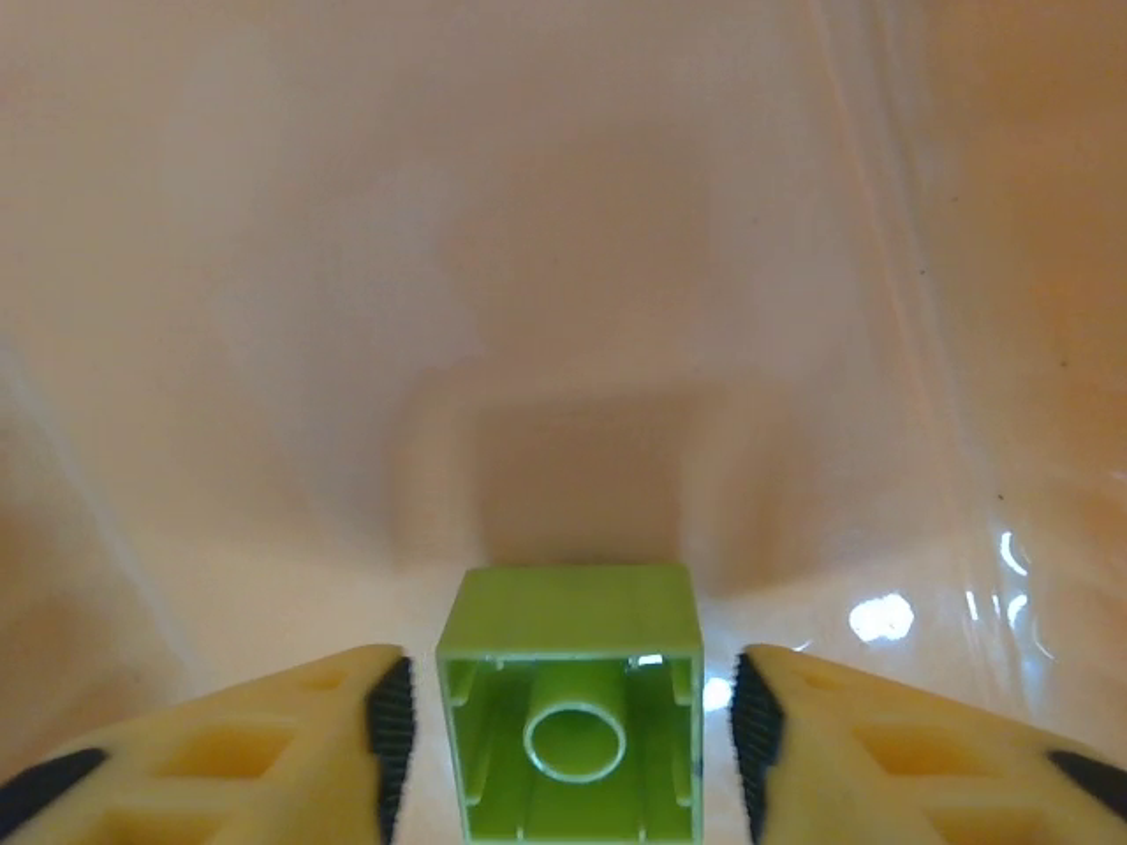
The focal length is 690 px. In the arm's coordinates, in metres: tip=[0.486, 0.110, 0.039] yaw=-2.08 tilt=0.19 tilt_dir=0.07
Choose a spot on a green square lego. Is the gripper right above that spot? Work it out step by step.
Green square lego: at (569, 664)
Where the gripper would land: (573, 675)
Offset right in the image ≈ 0.000 m
Offset up in the image ≈ 0.004 m
Image right, in the arm's axes = (cos(yaw), sin(yaw)) = (cos(-2.08), sin(-2.08)) = (-0.487, -0.873)
Image up, in the arm's axes = (-sin(yaw), cos(yaw)) = (0.873, -0.487)
Move = offset right × image right + offset up × image up = 0.000 × (-0.487, -0.873) + 0.004 × (0.873, -0.487) = (0.003, -0.002) m
Goal = tip + move = (0.486, 0.110) + (0.003, -0.002) = (0.489, 0.108) m
Length of the move = √(0.003² + (-0.002)²) = 0.004 m
Lined up (within 0.02 m)? 0.004 < 0.02, so yes
